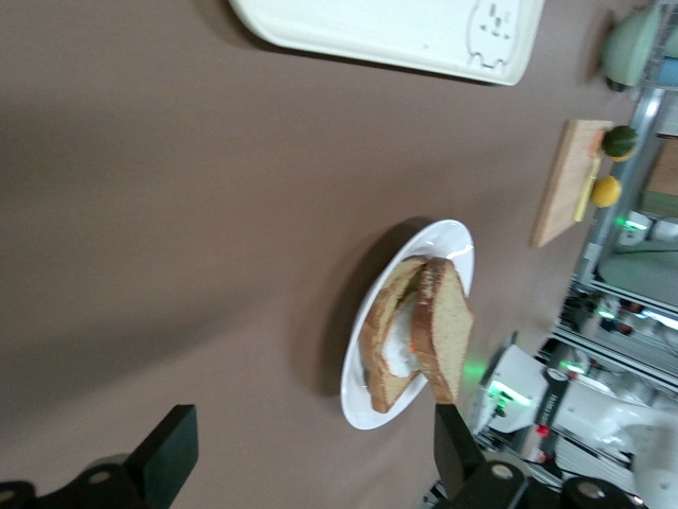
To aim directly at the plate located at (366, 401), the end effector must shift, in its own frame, down.
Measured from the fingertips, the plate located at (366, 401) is 10.0 in away.
